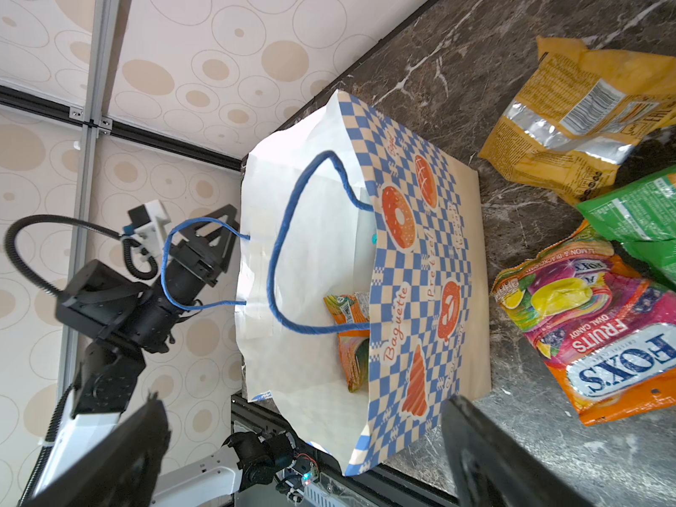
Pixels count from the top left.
direction to move the checkered paper bag near (406, 252) to reach the yellow packet near (595, 99), left or right: right
Toward the checkered paper bag near (406, 252), the yellow packet near (595, 99) must move in the image in this vertical direction: down.
